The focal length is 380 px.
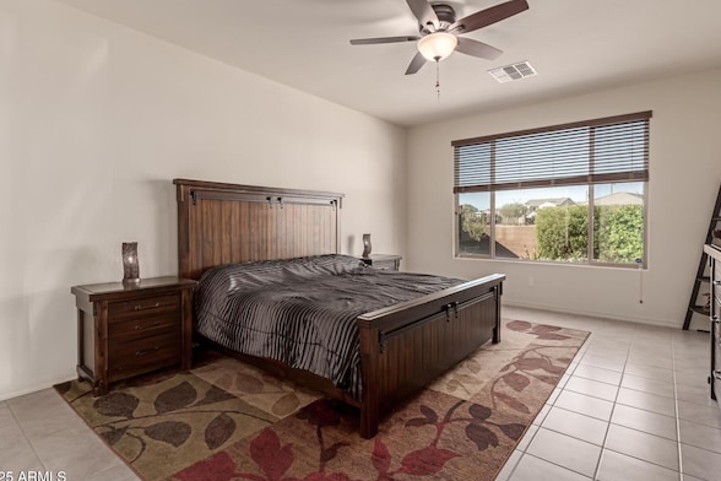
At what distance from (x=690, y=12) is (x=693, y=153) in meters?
1.89

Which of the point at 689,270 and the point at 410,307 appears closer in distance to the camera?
the point at 410,307

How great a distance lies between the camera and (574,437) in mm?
2130

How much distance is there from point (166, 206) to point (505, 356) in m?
3.36

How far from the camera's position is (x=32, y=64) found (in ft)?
9.30

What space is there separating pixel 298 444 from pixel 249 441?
0.28 meters

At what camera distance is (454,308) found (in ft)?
9.72

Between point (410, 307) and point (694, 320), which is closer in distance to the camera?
point (410, 307)

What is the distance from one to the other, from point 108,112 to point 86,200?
75 cm

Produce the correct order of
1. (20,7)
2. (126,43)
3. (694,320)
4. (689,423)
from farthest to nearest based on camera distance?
(694,320), (126,43), (20,7), (689,423)

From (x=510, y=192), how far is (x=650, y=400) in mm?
3591

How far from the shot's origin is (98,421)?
237 centimetres

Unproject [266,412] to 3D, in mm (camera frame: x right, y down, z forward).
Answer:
(-589, 1087, 2444)

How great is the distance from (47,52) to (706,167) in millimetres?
6241

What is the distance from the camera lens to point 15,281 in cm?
278

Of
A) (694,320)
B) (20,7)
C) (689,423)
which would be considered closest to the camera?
(689,423)

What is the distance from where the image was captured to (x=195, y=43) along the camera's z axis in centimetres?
354

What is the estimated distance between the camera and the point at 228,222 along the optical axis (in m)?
3.89

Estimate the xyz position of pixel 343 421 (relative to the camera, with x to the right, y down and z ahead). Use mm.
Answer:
(-96, 1085, 2310)

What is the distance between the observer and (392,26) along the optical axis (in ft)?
10.3

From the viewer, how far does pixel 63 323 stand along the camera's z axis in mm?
3004

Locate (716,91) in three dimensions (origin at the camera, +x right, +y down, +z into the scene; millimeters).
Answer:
(3818, -1595, 3985)

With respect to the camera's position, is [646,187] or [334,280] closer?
[334,280]
